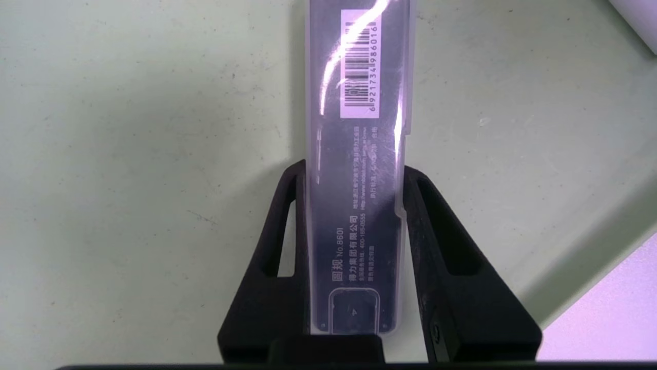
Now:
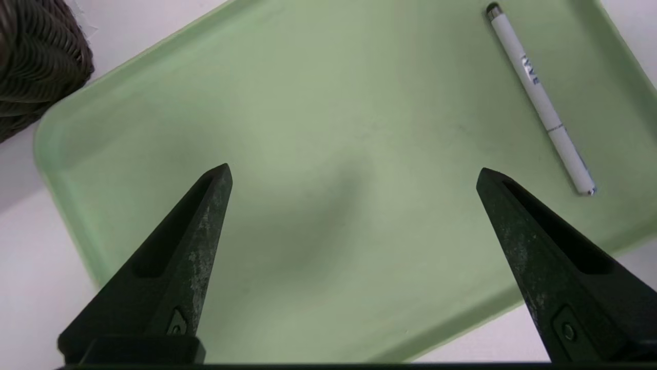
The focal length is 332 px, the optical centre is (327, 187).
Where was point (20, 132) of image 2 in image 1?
out of view
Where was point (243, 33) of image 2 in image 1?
out of view
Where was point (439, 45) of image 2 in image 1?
out of view
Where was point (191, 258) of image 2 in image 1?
on the gripper
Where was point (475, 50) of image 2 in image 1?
out of view
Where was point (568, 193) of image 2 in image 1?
[636, 62]
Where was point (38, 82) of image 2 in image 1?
out of view
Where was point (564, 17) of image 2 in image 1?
out of view
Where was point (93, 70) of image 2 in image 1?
out of view
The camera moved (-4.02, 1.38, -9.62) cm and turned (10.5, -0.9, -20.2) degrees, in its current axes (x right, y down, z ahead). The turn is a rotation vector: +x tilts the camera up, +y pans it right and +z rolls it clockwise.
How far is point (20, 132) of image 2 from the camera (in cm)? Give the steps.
In image 1: out of view, so can't triangulate
Depth ≈ 25.2 cm
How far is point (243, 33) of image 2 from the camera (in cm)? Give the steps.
In image 1: out of view, so can't triangulate
Depth ≈ 23.7 cm
